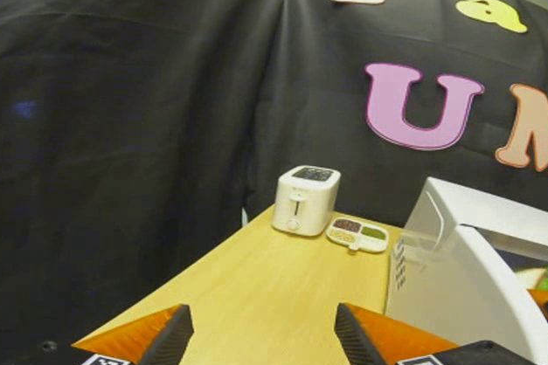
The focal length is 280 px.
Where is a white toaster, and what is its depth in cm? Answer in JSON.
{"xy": [304, 190], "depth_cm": 61.3}
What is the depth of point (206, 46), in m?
0.592
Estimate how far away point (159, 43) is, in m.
0.500
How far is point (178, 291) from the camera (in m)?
0.442
